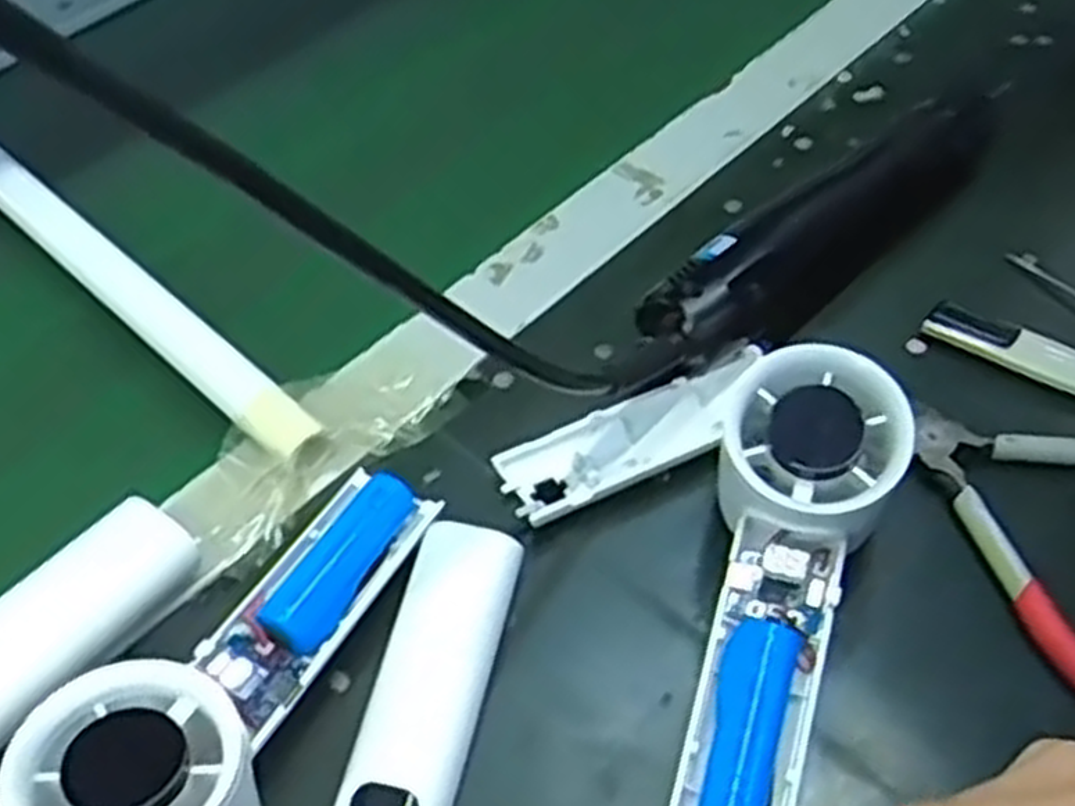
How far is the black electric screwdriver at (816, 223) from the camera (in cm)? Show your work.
Edge pixels: (685, 345), (988, 94)
Real span across the line of sight ≈ 15.8 cm
Span in pixels = √((988 - 685)² + (345 - 94)²) = 393 px
Focal length ≈ 1100 px
Distance = focal length · real span / span in pixels = 1100 · 15.8 / 393 = 44.2 cm
